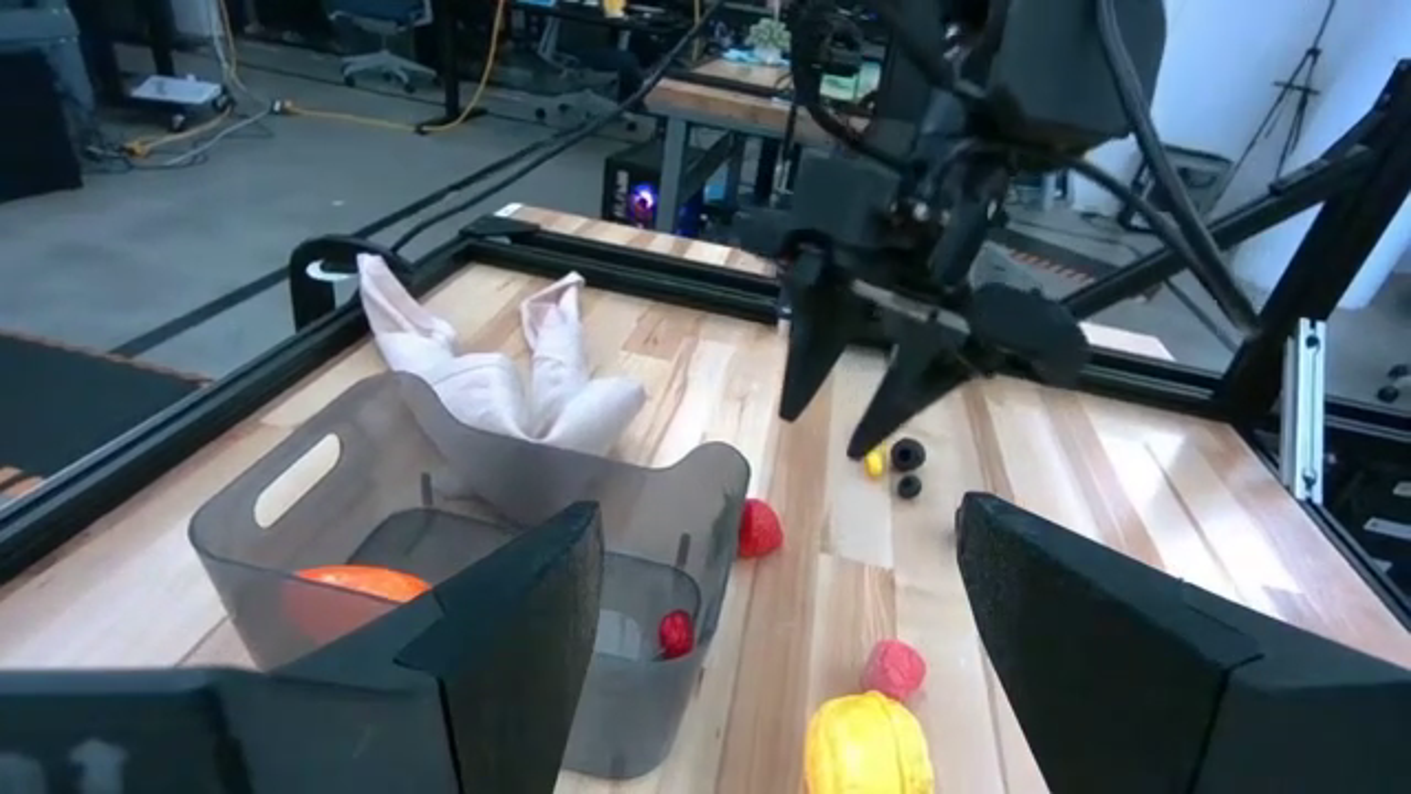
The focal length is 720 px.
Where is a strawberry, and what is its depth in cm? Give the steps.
Position in the image: (761, 532)
Opposite edges: (760, 499), (760, 556)
Apparent size = 556 - 499 = 57 px
Physical size ~ 3.2 cm
Depth = focal length * physical size / apparent size = 720 * 3.2 / 57 = 40.4 cm
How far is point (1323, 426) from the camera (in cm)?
62.7
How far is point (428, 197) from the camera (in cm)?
318.2
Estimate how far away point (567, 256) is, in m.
0.697
